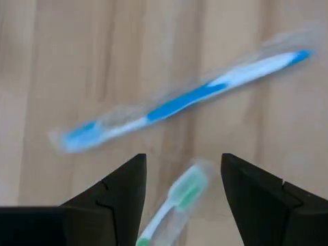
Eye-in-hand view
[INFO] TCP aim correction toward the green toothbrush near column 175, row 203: 0.001 m to the left; 0.053 m down
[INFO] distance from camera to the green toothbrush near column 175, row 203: 0.157 m
